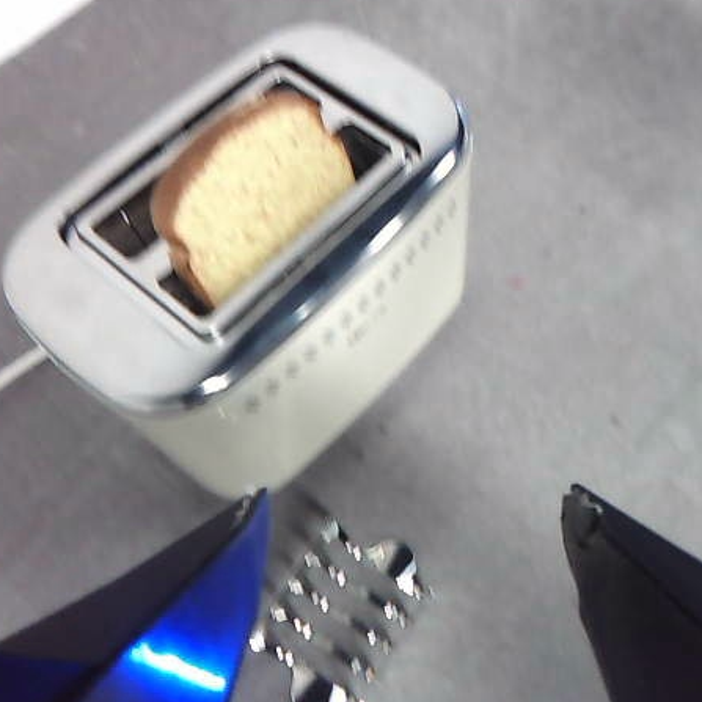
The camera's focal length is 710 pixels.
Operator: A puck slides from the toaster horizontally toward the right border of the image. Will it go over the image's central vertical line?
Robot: Yes
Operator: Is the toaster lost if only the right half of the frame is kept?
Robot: Yes
